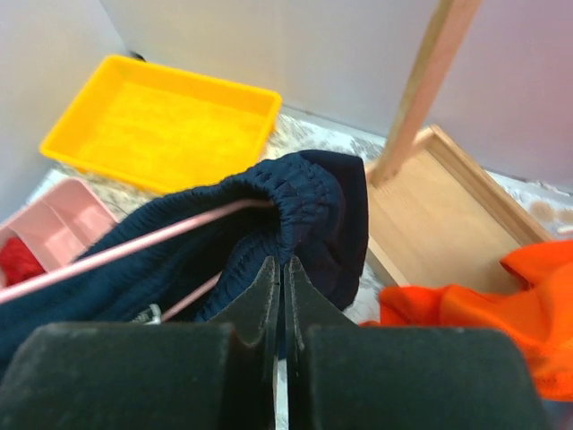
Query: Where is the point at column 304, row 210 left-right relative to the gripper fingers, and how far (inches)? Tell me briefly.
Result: About 0.4 inches right, I think.
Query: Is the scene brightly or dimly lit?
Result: Brightly lit
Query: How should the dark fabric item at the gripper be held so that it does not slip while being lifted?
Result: Pinch a gathered fold firmly
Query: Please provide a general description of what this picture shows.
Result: A black gripper is positioned at a piece of dark navy fabric above a speckled surface, surrounded by a yellow tray, a pink container, a wooden tray and a bright orange cloth.
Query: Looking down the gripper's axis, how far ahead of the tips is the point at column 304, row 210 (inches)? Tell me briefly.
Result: Approx. 1.0 inches.
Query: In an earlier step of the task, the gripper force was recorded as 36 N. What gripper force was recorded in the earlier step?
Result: 36 N
